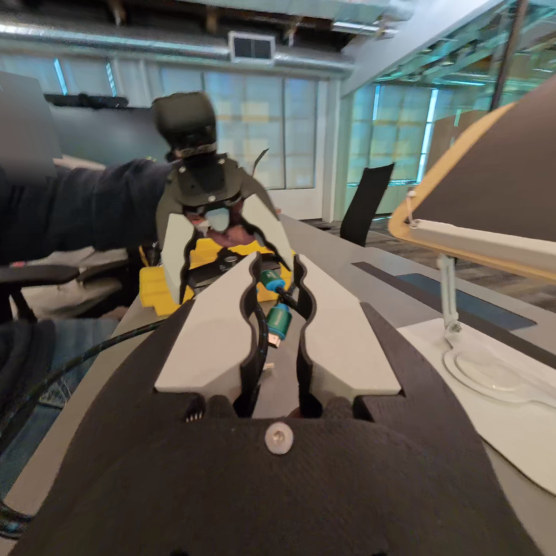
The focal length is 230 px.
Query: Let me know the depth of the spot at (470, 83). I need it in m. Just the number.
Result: 4.610
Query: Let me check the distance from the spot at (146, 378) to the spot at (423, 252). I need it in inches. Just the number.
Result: 140.6
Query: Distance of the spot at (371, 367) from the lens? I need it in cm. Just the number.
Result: 6.9
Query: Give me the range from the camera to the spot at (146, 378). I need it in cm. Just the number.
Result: 6.5
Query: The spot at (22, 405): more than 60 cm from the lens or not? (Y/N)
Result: N
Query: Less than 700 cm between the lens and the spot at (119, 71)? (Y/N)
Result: Y
